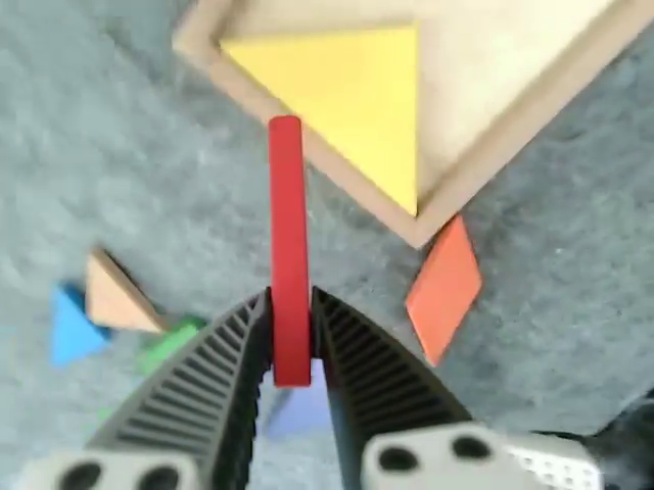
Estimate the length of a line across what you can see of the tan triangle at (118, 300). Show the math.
Real size ≈ 2.5 cm
Edges: (95, 324), (135, 285)
Apparent size = sqrt((135 - 95)^2 + (324 - 285)^2) = 56 px
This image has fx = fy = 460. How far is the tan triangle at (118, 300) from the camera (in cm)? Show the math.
Depth = focal length * real size / apparent size = 460 * 2.5 / 56 = 20.5 cm
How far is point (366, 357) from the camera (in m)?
0.101
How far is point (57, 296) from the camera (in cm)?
20.5
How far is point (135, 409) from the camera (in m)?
0.084
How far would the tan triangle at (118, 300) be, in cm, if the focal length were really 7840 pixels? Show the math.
Depth = focal length * real size / apparent size = 7840 * 2.5 / 56 = 350.0 cm
